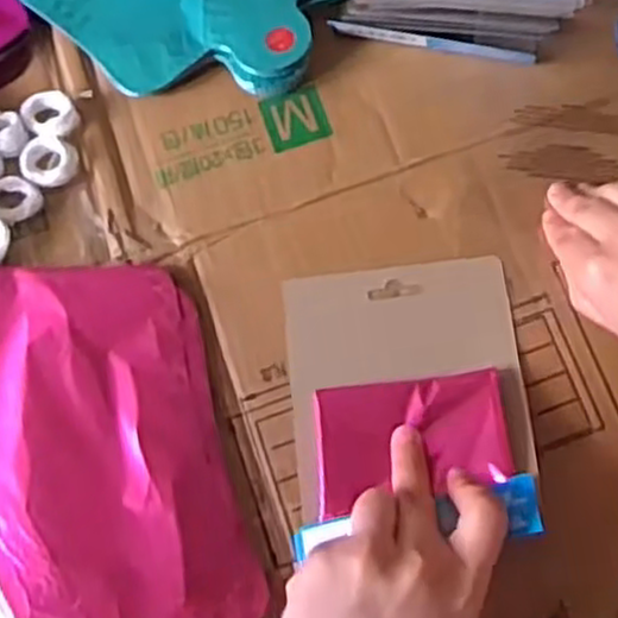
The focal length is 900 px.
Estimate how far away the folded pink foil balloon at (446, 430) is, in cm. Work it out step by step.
Endpoints: (317, 459), (507, 421)
True size: about 9.2 cm
Size in pixels = sqrt((507 - 317)^2 + (459 - 421)^2) = 194 px
Distance = focal length * true size / size in pixels = 900 * 9.2 / 194 = 42.7 cm
